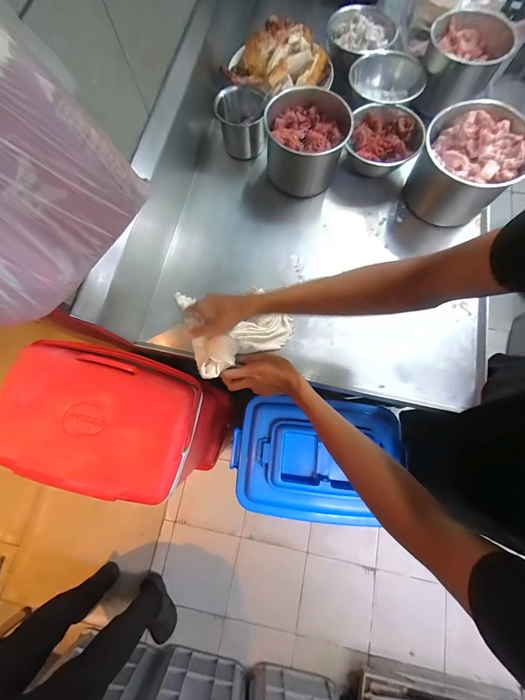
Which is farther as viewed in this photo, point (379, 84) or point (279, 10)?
point (279, 10)

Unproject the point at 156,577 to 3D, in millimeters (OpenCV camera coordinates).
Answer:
(-429, 923, 1082)

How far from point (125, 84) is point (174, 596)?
1567mm

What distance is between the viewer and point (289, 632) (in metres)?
1.084

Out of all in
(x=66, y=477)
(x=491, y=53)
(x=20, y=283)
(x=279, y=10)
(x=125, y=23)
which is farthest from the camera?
(x=279, y=10)

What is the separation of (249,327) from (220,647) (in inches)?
52.45

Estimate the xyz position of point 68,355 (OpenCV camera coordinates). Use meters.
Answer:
(-0.446, 0.013, 0.612)

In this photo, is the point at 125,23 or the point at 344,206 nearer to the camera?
the point at 125,23

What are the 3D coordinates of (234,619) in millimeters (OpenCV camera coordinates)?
(-115, 1096, 1083)

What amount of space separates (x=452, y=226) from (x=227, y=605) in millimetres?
1532

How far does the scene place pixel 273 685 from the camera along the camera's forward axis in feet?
3.177

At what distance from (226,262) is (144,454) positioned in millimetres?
459

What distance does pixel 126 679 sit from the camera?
0.918 meters

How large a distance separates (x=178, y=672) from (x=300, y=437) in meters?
1.032

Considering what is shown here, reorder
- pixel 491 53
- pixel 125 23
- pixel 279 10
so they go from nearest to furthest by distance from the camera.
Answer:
1. pixel 125 23
2. pixel 491 53
3. pixel 279 10

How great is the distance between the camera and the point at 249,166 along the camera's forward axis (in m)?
0.670

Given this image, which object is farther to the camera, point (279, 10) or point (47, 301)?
point (279, 10)

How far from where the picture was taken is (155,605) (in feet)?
3.401

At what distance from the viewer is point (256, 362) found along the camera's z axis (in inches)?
19.24

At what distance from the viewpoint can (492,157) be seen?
0.503 meters

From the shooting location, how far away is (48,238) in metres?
0.257

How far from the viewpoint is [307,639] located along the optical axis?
1089 mm

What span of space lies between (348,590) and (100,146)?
1.562m
